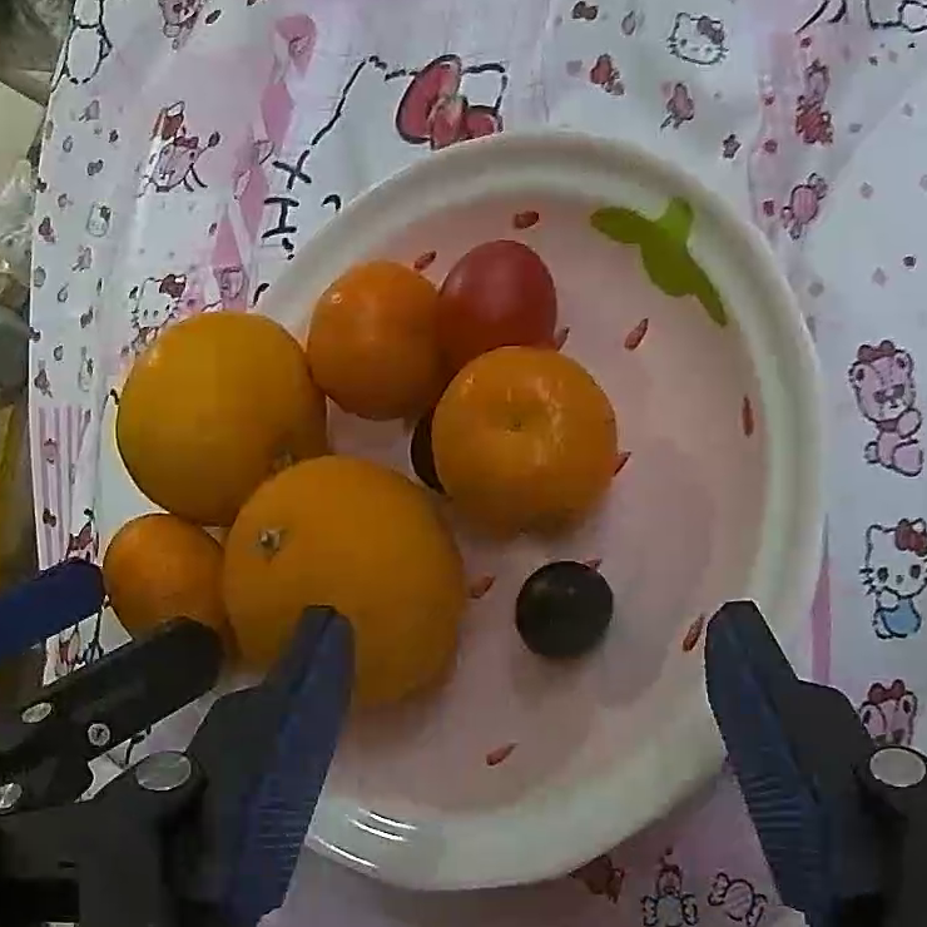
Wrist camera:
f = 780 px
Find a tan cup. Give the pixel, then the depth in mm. Not in frame.
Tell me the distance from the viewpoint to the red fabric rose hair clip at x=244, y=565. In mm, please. Not in the image.
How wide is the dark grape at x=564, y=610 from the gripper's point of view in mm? 23
